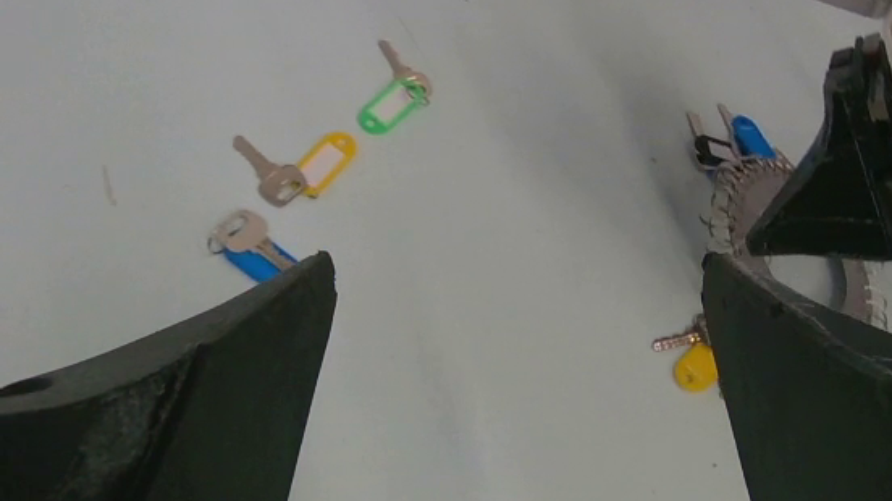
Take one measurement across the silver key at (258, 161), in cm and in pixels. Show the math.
Physical span: about 5.0 cm
Edges: (235, 137), (293, 196)
Apparent span = sqrt((293 - 235)^2 + (196 - 137)^2) = 83 px
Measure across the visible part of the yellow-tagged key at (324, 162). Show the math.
Physical span: about 3.8 cm
Edges: (307, 180), (350, 136)
Apparent span = sqrt((350 - 307)^2 + (180 - 136)^2) = 62 px
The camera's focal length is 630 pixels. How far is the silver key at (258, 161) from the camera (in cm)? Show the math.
Distance = focal length * physical span / apparent span = 630 * 5.0 / 83 = 38.0 cm
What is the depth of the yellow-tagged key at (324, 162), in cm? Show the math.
Distance = focal length * physical span / apparent span = 630 * 3.8 / 62 = 38.6 cm
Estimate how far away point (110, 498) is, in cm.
6.9
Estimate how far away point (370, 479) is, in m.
0.31
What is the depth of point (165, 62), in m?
0.38
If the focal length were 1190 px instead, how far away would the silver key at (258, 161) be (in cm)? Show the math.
Distance = focal length * physical span / apparent span = 1190 * 5.0 / 83 = 71.7 cm
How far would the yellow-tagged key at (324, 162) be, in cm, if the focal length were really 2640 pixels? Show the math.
Distance = focal length * physical span / apparent span = 2640 * 3.8 / 62 = 161.8 cm
